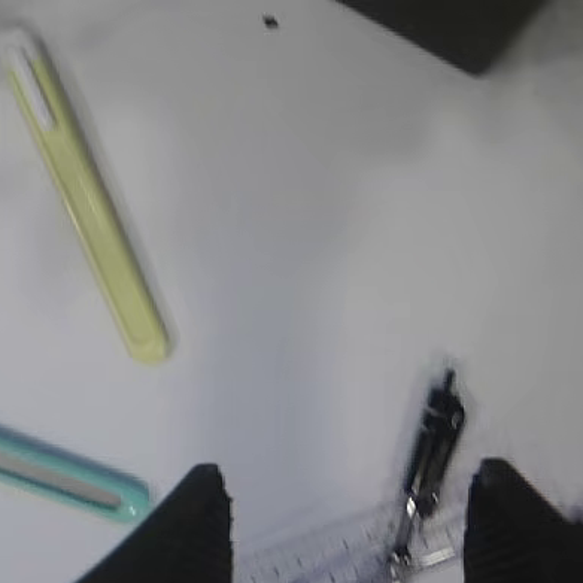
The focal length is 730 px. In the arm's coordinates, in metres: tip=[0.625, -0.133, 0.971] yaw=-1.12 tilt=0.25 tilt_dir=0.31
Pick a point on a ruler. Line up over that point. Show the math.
Ruler: pixel (292, 580)
Spot straight below the gripper: (318, 313)
Error right in the picture ~ -0.011 m
Error up in the picture ~ -0.108 m
Picture right, in the arm's axes = (cos(yaw), sin(yaw)) = (cos(-1.12), sin(-1.12)) = (0.436, -0.900)
Picture up, in the arm's axes = (-sin(yaw), cos(yaw)) = (0.900, 0.436)
Move = error right * picture right + error up * picture up = -0.011 * (0.436, -0.900) + (-0.108) * (0.900, 0.436) = (-0.102, -0.037) m
Target = tip + move = (0.625, -0.133) + (-0.102, -0.037) = (0.523, -0.170) m
Distance to move = sqrt((-0.102)**2 + (-0.037)**2) = 0.109 m
Lined up before moving (within 0.02 m)? 0.109 >= 0.02, so no
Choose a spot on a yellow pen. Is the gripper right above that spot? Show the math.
Yellow pen: pixel (38, 88)
Spot straight below the gripper: (318, 313)
Error right in the picture ~ -0.103 m
Error up in the picture ~ 0.084 m
Picture right, in the arm's axes = (cos(yaw), sin(yaw)) = (cos(-1.12), sin(-1.12)) = (0.436, -0.900)
Picture up, in the arm's axes = (-sin(yaw), cos(yaw)) = (0.900, 0.436)
Move = error right * picture right + error up * picture up = -0.103 * (0.436, -0.900) + 0.084 * (0.900, 0.436) = (0.031, 0.129) m
Target = tip + move = (0.625, -0.133) + (0.031, 0.129) = (0.656, -0.004) m
Distance to move = sqrt(0.031**2 + 0.129**2) = 0.133 m
Lined up (within 0.02 m)? 0.133 >= 0.02, so no
